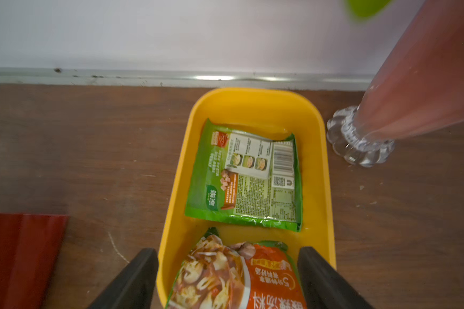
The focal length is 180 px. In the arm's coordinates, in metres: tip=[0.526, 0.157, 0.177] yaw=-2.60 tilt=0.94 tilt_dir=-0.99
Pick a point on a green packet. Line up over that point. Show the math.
Green packet: pixel (246, 184)
Where the gripper would land: (224, 250)
Gap right in the image ≈ 0.029 m
Gap up in the image ≈ 0.073 m
Image right, in the arm's axes = (cos(yaw), sin(yaw)) = (cos(-2.60), sin(-2.60)) = (-0.857, -0.516)
Image up, in the arm's axes = (-sin(yaw), cos(yaw)) = (0.516, -0.857)
Move = gap right × image right + gap up × image up = 0.029 × (-0.857, -0.516) + 0.073 × (0.516, -0.857) = (0.013, -0.078) m
New position = tip + move = (0.526, 0.157) + (0.013, -0.078) = (0.539, 0.079) m
Distance to move = √(0.013² + (-0.078)²) = 0.079 m
Lined up before moving (within 0.02 m)? 0.079 ≥ 0.02, so no
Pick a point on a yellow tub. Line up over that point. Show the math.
Yellow tub: pixel (272, 113)
Where the gripper would land: (224, 250)
Gap right in the image ≈ 0.070 m
Gap up in the image ≈ 0.162 m
Image right, in the arm's axes = (cos(yaw), sin(yaw)) = (cos(-2.60), sin(-2.60)) = (-0.857, -0.516)
Image up, in the arm's axes = (-sin(yaw), cos(yaw)) = (0.516, -0.857)
Move = gap right × image right + gap up × image up = 0.070 × (-0.857, -0.516) + 0.162 × (0.516, -0.857) = (0.024, -0.175) m
New position = tip + move = (0.526, 0.157) + (0.024, -0.175) = (0.550, -0.018) m
Distance to move = √(0.024² + (-0.175)²) = 0.177 m
Lined up before moving (within 0.02 m)? 0.177 ≥ 0.02, so no
